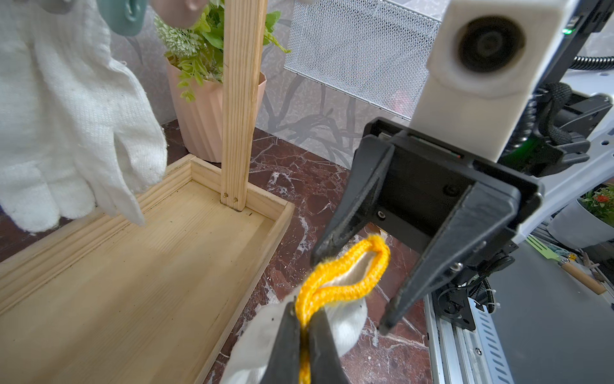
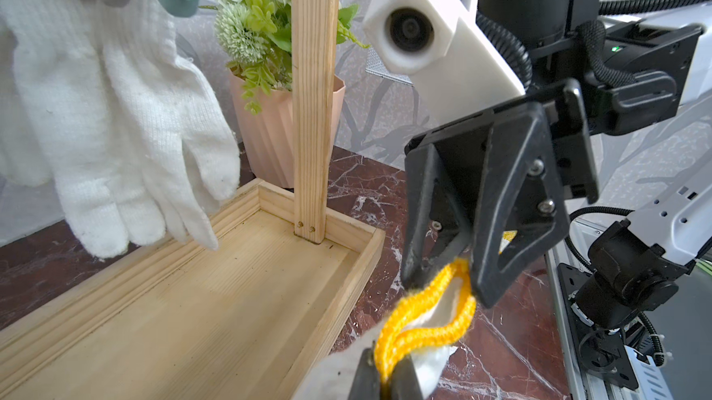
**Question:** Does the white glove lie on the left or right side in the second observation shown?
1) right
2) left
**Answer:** 2) left

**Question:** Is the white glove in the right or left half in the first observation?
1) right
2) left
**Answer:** 2) left

